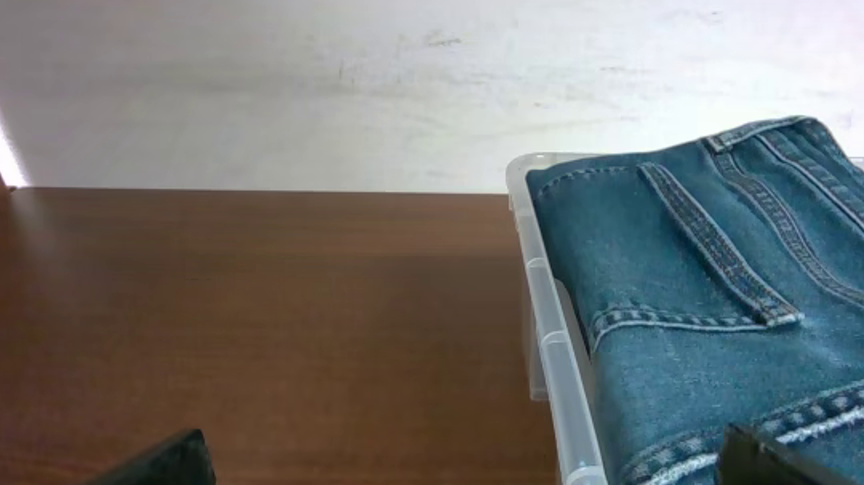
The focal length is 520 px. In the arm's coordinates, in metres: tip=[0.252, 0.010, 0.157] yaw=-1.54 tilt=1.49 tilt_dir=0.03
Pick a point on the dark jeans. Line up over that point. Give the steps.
Dark jeans: at (724, 285)
Going straight down, the gripper lands: below the picture
Gap right in the picture: about 0.111 m
Gap up in the picture: about 0.125 m
Picture right, in the arm's axes = (cos(yaw), sin(yaw)) = (cos(-1.54), sin(-1.54)) = (0.031, -1.000)
Picture up, in the arm's axes = (-sin(yaw), cos(yaw)) = (1.000, 0.031)
Move = gap right * picture right + gap up * picture up = 0.111 * (0.031, -1.000) + 0.125 * (1.000, 0.031) = (0.128, -0.107) m
Target = tip + move = (0.252, 0.010) + (0.128, -0.107) = (0.380, -0.097) m
Distance to move = sqrt(0.128^2 + (-0.107)^2) = 0.167 m
Already lined up (within 0.02 m)? 0.167 >= 0.02, so no
